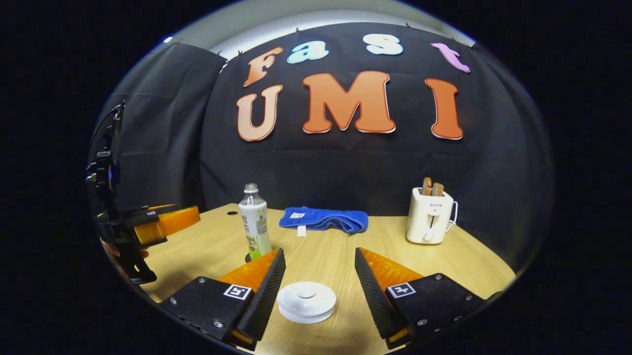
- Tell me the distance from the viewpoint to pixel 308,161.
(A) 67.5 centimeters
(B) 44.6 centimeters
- A
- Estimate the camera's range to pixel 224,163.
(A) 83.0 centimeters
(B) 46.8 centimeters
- A
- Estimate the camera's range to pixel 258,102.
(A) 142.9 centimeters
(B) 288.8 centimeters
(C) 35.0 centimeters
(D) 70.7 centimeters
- D
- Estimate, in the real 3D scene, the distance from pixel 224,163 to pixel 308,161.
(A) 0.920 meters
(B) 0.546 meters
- B
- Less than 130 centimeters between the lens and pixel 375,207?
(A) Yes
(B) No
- A
